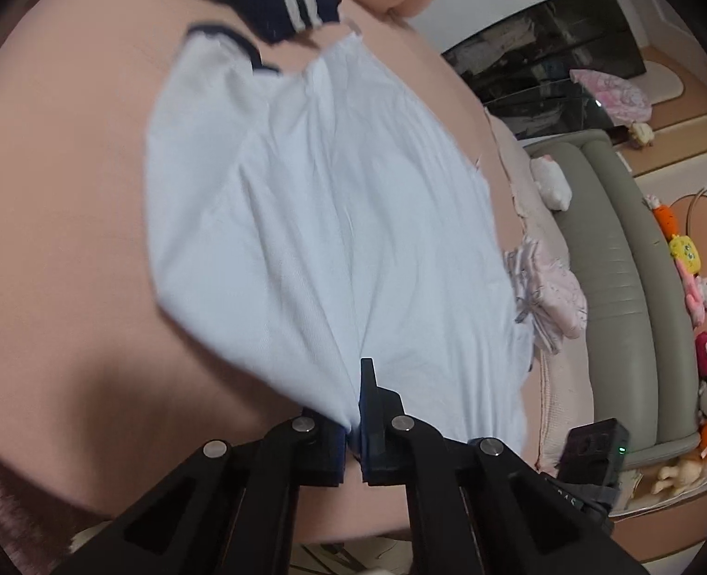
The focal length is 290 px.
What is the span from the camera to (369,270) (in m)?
0.190

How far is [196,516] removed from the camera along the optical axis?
0.039m

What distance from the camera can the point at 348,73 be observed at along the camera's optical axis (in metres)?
0.259

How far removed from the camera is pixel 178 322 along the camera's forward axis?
103 mm

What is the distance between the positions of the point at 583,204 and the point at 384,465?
1.418m

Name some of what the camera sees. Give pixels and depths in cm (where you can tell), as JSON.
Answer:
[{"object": "pink bed", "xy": [68, 227]}, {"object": "folded pink garment", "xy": [551, 296], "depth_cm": 38.8}, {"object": "dark glass cabinet", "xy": [551, 73]}, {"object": "grey padded bench", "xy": [625, 273]}]

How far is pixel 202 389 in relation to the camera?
0.341ft

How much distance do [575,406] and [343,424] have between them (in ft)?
2.902

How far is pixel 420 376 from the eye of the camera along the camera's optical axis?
0.643ft

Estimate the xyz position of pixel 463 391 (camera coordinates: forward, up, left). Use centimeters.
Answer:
(22.5, -8.9, -9.5)

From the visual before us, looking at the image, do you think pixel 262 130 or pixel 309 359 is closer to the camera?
pixel 309 359

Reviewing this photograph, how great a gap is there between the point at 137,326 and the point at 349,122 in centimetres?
22.9

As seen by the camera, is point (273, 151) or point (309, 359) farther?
point (273, 151)

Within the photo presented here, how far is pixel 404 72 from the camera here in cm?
40.9

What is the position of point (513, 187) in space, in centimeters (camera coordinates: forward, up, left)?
(74.7, 30.7, -48.9)

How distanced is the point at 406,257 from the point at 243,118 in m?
0.157

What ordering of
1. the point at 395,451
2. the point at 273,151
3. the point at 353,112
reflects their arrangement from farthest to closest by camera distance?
the point at 353,112 → the point at 273,151 → the point at 395,451

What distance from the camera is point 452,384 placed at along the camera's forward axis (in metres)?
0.219
